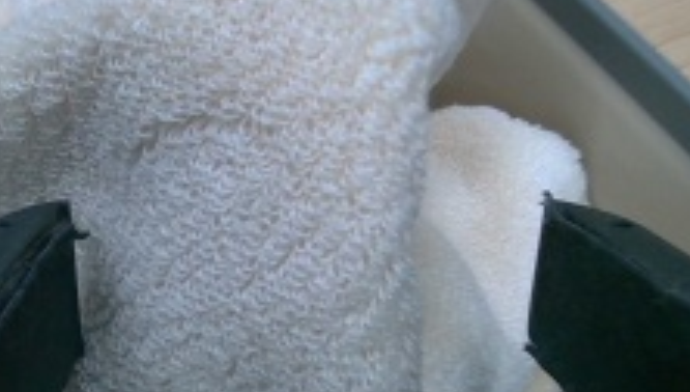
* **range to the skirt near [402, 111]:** skirt not found
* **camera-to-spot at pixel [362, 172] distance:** 3 in
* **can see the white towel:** true
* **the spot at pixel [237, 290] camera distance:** 3 in
